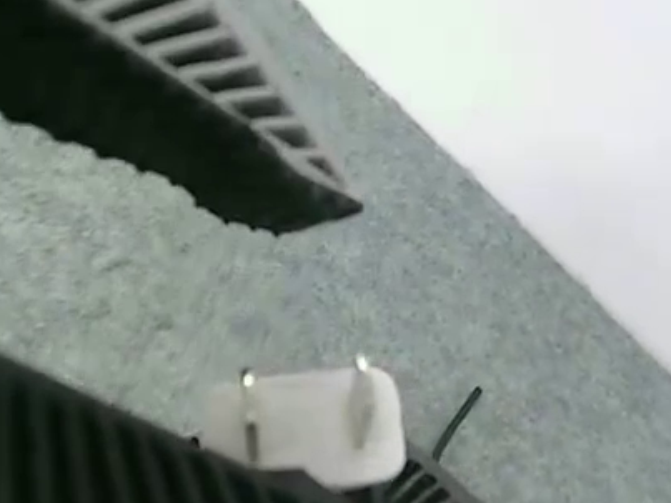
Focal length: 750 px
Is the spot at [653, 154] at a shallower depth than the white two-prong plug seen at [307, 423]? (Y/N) N
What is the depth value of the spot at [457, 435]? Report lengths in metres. Around 0.454 metres.
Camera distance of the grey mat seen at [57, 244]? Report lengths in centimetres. It's 42.4 centimetres away.
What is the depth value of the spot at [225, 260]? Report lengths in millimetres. That's 458 millimetres.
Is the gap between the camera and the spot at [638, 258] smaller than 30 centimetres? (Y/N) N
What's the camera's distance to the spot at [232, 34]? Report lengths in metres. Depth: 0.095 metres.
